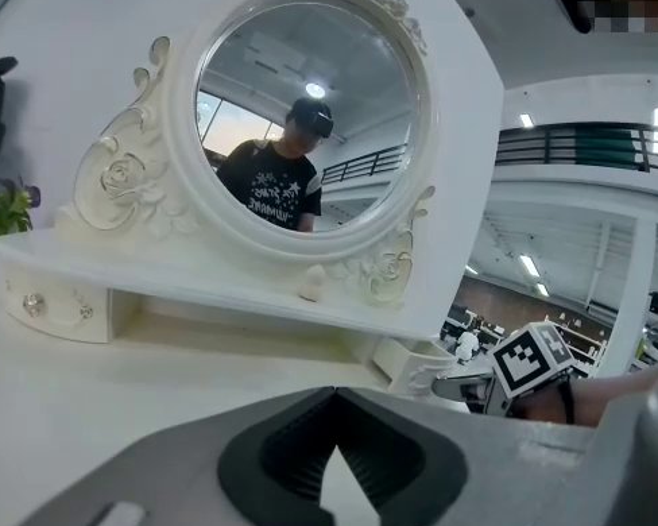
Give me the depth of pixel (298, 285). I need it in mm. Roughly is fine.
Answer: 324
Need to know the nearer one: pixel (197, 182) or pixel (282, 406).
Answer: pixel (282, 406)
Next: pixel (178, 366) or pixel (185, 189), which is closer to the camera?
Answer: pixel (178, 366)
